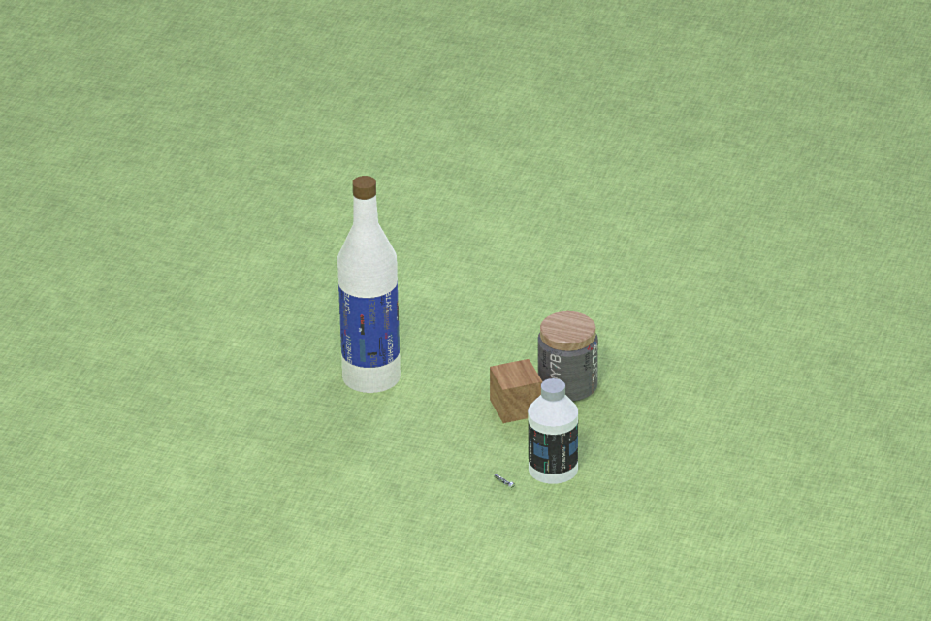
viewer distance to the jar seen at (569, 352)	4.38 m
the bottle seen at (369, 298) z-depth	4.36 m
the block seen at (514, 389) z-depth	4.36 m
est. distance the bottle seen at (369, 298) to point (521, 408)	0.24 m
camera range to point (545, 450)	4.25 m
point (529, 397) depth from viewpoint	4.38 m
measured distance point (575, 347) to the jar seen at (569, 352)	0.01 m
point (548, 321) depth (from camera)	4.40 m
